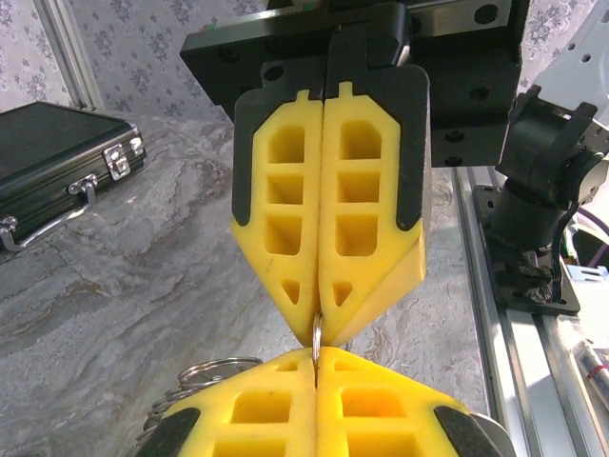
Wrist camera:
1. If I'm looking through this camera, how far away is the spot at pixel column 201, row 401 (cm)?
6.6
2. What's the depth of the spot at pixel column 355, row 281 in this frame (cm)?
9.1
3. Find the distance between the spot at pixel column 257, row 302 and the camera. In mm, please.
336
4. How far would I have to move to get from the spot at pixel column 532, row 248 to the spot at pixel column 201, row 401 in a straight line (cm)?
38.7
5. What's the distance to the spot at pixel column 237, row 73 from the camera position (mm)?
119
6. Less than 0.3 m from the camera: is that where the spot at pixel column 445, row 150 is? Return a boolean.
True
